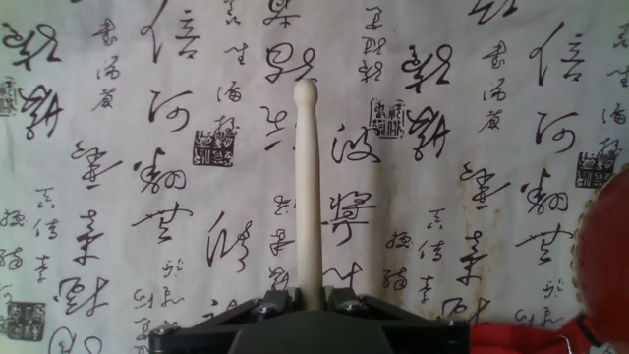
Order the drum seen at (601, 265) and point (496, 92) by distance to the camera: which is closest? the drum seen at (601, 265)
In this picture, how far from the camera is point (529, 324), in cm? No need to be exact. ~36 cm
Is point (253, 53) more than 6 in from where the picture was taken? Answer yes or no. yes
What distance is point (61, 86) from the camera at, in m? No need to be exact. ~0.35 m
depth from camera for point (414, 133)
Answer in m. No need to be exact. ~0.35 m
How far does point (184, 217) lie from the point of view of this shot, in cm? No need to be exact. ~35 cm
